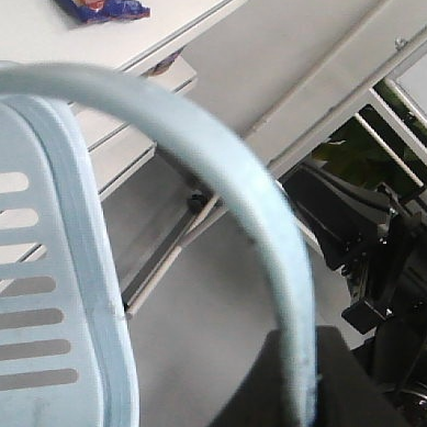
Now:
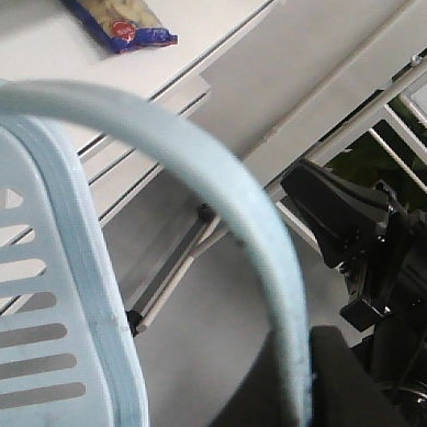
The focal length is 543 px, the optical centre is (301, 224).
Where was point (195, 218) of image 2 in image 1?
[186, 209]
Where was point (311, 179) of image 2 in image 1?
moved
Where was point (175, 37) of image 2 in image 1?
[147, 10]
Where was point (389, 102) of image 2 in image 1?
[374, 86]
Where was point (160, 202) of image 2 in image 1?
[149, 193]
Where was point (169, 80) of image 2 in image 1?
[141, 54]
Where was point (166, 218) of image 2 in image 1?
[154, 209]
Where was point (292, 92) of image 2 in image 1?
[281, 81]
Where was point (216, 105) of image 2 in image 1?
[205, 95]
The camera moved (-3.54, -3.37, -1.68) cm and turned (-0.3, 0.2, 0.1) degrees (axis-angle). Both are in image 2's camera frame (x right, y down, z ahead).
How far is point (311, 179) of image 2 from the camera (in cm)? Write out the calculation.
In image 1: it moved, so can't triangulate
Depth ≈ 36.9 cm
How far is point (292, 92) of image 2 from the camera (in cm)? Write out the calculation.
In image 1: (281, 81)
Lens distortion: small
With the camera's turn undone = (281, 81) rotated by (0.3, -0.2, -0.1) degrees = (279, 78)
Shift in y = 78 - 92 = -14 px
Pixels from centre = 78 - 224 = -146 px
Depth = (focal length · move down - pixels from centre · move ahead) / shift = (543 · (-3.37) - (-146) · (-1.68)) / (-14) = (-1829.91 - 245.28) / (-14) = -2075.19 / (-14) = 148.2 cm
